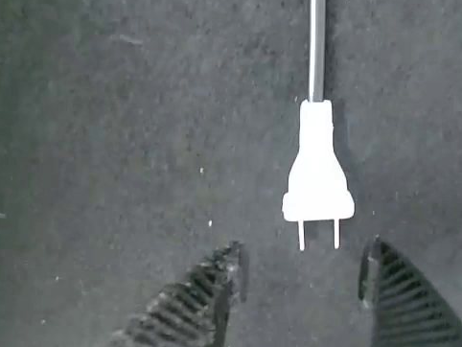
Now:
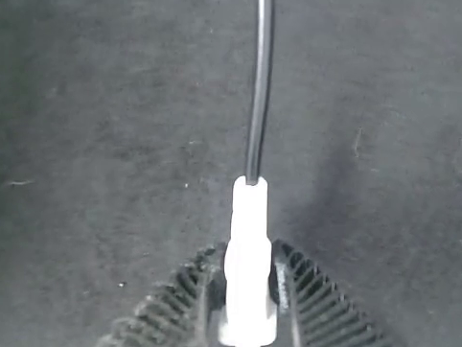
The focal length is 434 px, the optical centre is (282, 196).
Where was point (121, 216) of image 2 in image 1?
[222, 106]
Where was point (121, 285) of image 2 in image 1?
[201, 170]
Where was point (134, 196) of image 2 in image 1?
[242, 91]
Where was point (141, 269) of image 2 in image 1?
[225, 162]
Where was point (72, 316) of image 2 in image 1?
[146, 184]
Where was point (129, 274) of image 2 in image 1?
[213, 163]
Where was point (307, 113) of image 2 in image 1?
[441, 65]
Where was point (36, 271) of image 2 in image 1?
[123, 133]
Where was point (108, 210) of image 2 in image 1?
[211, 97]
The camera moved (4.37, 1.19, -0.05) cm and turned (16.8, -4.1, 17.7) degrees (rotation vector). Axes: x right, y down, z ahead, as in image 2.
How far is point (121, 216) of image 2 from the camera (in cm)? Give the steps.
In image 1: (222, 106)
Lens distortion: small
With the camera's turn undone = (222, 106) rotated by (-16.8, 4.1, -17.7) degrees = (249, 250)
Disparity in x = 249 − 121 = 128 px
Pixels from centre = 249 − 282 = -33 px
Depth = (focal length × move right − pixels from centre × move ahead) ÷ disparity = (434 × 4.37 − (-33) × (-0.05)) ÷ 128 = (1896.58 − 1.65) ÷ 128 = 1894.93 ÷ 128 = 14.8 cm
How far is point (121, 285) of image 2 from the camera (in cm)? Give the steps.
In image 1: (201, 170)
Lens distortion: small
With the camera's turn undone = (201, 170) rotated by (-16.8, 4.1, -17.7) degrees = (246, 319)
Disparity in x = 246 − 121 = 125 px
Pixels from centre = 246 − 282 = -36 px
Depth = (focal length × move right − pixels from centre × move ahead) ÷ disparity = (434 × 4.37 − (-36) × (-0.05)) ÷ 125 = (1896.58 − 1.8) ÷ 125 = 1894.78 ÷ 125 = 15.2 cm
